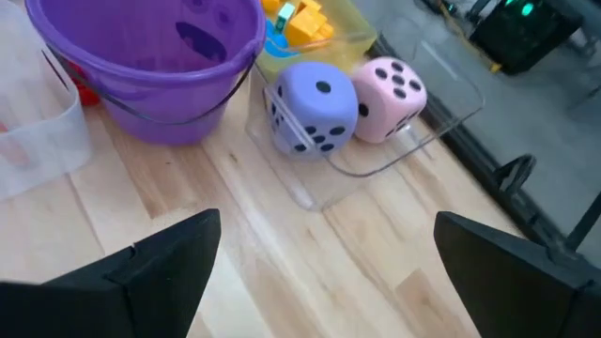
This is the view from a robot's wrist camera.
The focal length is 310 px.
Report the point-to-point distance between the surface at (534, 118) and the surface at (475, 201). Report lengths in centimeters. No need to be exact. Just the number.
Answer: 239
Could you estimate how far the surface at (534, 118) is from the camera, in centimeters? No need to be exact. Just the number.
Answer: 224
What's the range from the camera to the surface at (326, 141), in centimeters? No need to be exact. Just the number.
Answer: 34
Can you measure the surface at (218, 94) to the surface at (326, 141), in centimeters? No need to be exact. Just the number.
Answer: 14
